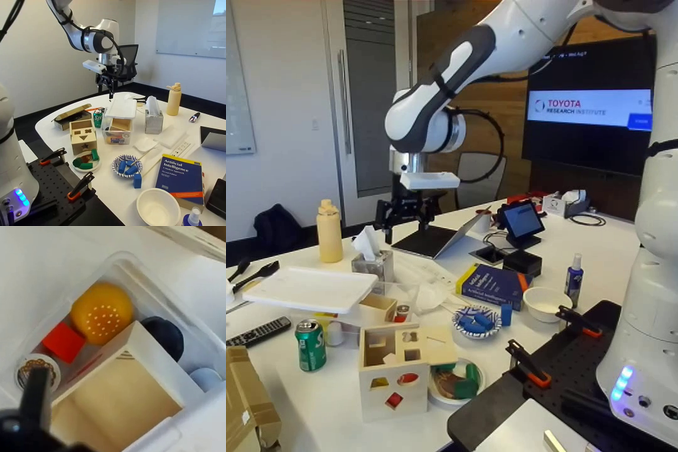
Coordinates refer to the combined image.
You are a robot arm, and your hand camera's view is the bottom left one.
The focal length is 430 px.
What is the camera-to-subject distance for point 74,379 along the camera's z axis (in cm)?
43.6

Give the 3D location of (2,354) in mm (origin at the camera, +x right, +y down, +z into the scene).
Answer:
(-128, 18, 487)

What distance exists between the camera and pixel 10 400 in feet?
1.541

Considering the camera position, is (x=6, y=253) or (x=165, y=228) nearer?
(x=165, y=228)

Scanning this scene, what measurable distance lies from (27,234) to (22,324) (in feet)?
0.329

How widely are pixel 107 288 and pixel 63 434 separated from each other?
0.161 metres

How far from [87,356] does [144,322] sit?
0.237ft

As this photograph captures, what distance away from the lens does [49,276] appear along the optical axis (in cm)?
47.0

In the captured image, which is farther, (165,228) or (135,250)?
(135,250)

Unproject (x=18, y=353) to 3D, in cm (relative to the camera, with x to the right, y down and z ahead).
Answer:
(-10.6, 1.6, 47.7)

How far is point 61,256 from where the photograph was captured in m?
0.466

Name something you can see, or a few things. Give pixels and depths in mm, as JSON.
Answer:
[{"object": "wooden box", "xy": [121, 397], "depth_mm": 491}]

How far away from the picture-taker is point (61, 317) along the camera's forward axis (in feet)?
1.562

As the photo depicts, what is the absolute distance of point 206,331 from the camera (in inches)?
20.19

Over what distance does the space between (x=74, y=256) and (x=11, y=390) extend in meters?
0.160

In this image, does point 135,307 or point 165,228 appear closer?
point 165,228

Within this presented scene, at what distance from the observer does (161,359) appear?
0.440 meters

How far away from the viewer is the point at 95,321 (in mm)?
461
